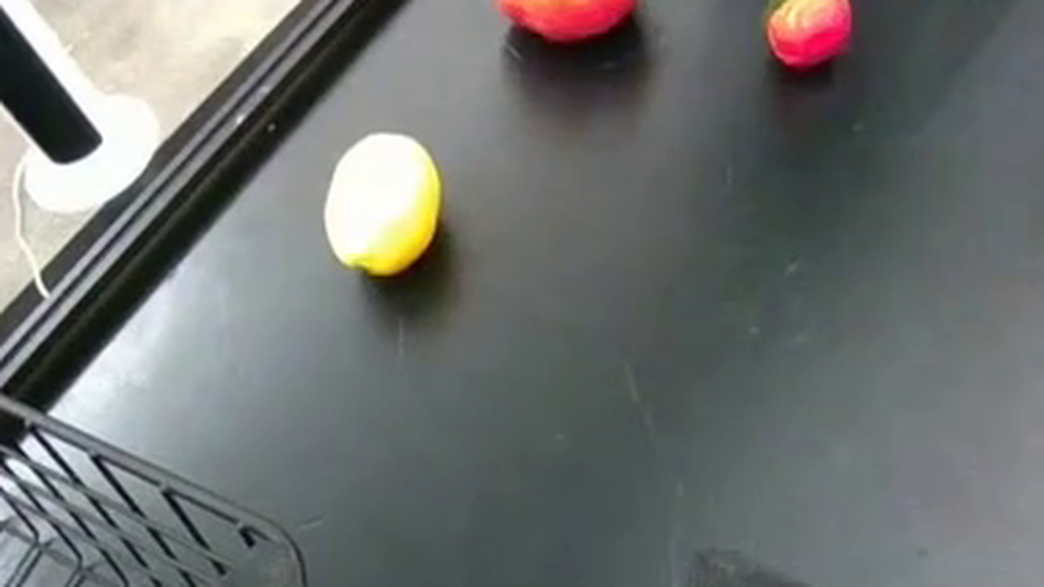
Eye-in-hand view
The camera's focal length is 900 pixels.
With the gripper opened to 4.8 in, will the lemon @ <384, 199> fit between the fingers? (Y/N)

Y

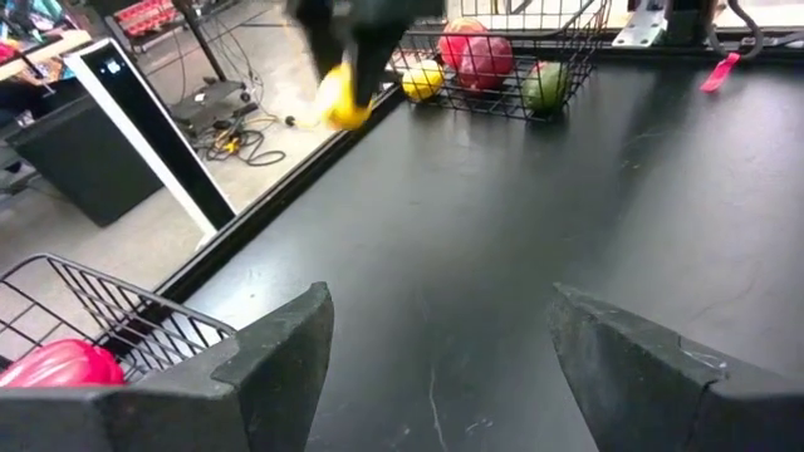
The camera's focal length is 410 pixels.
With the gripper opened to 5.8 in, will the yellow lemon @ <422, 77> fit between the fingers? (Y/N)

Y

